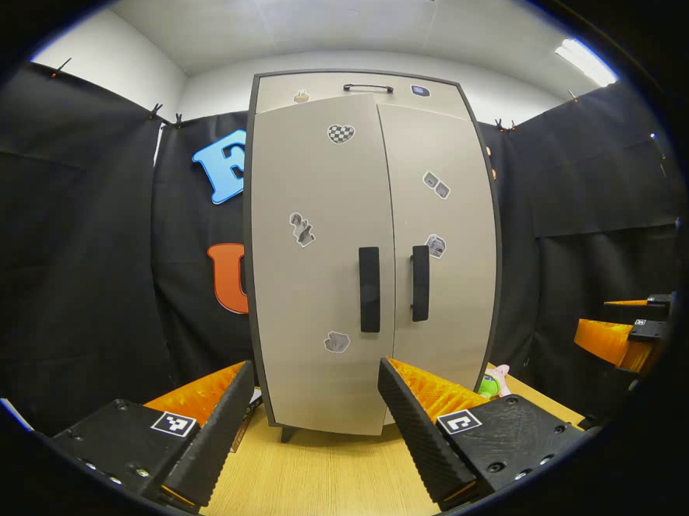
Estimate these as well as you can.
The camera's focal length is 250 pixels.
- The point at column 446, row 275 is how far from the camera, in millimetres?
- Approximately 418 millimetres
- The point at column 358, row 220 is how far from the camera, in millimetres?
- Approximately 370 millimetres
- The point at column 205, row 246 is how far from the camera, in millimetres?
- Approximately 969 millimetres
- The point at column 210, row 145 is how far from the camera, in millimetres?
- Approximately 935 millimetres
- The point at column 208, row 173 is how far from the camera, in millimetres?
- Approximately 955 millimetres
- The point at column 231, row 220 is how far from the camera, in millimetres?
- Approximately 995 millimetres
